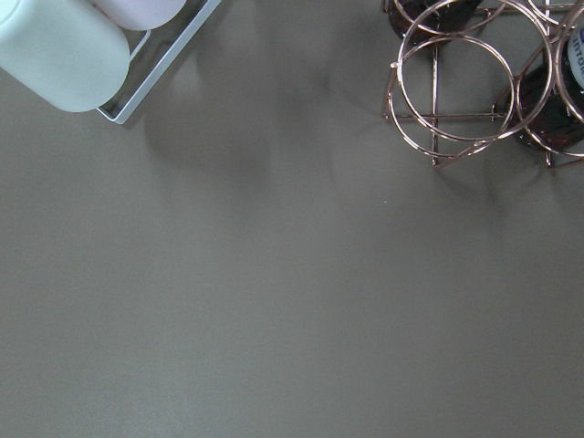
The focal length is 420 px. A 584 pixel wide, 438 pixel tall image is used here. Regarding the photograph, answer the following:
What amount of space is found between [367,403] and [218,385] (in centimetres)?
13.3

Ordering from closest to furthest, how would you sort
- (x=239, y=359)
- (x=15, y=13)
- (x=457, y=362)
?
(x=15, y=13)
(x=457, y=362)
(x=239, y=359)

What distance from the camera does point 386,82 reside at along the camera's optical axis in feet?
1.20

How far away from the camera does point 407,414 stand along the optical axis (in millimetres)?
360

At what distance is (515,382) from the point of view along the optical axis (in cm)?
34.9

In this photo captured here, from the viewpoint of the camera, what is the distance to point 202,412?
1.263 ft

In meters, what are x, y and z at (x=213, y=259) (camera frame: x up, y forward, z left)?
(-0.035, 0.386, 0.072)

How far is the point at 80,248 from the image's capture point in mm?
404

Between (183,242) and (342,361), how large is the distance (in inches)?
6.99

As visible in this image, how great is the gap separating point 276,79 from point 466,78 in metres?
0.16

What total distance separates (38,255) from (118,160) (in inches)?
4.83

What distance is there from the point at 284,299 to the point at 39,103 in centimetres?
30.4

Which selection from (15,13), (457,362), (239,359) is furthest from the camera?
(239,359)

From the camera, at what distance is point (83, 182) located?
0.41 meters

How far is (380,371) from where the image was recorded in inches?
14.33

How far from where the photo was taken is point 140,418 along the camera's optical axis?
0.39 meters

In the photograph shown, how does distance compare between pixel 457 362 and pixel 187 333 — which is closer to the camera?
pixel 457 362

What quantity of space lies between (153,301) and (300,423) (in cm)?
17.2

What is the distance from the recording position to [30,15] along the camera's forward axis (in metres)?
0.23

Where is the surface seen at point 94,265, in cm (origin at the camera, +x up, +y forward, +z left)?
(-4.2, 40.2, 18.8)

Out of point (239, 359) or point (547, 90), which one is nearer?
point (547, 90)

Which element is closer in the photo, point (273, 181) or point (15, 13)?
point (15, 13)

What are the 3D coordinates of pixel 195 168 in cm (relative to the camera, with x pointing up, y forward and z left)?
(4.9, 38.9, 8.9)
